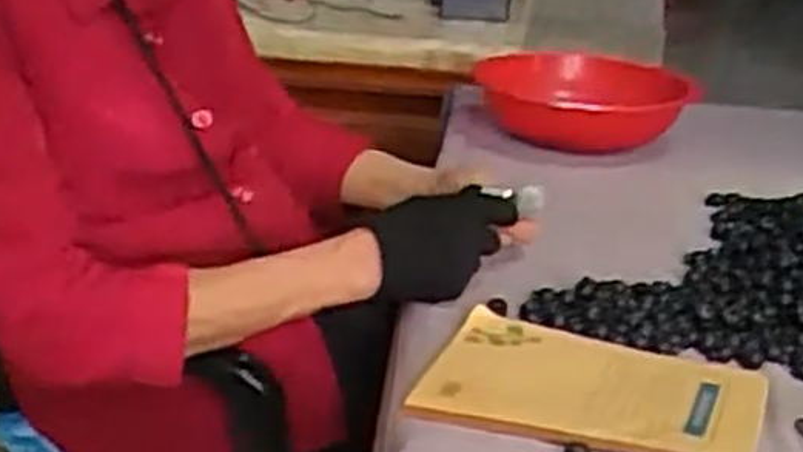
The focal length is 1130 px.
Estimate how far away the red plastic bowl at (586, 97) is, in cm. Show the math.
Edges: (473, 75), (700, 95)
True span ~ 25.5 cm
Span in the image = sqrt((700 - 473)**2 + (95 - 75)**2) = 228 px
Distance = focal length * true span / span in the image = 1130 * 25.5 / 228 = 126.4 cm
